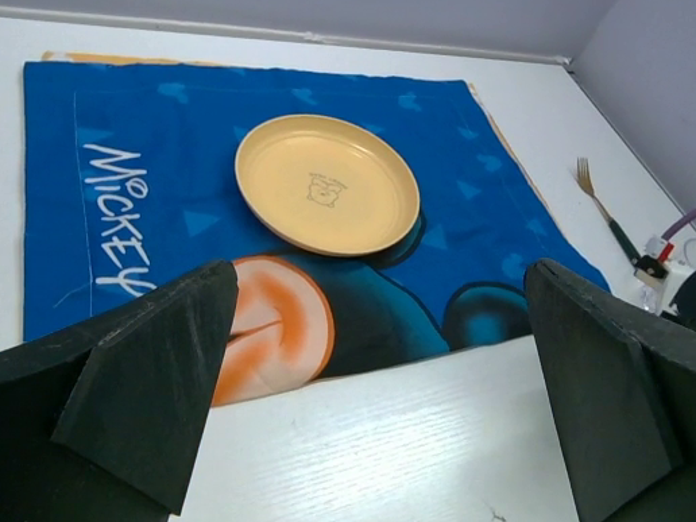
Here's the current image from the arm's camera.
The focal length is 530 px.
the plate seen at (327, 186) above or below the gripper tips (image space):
above
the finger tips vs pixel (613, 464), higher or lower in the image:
higher
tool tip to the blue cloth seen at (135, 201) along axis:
23 cm
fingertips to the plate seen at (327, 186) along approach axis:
30 cm
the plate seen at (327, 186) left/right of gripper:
left
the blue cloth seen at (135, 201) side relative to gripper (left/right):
left
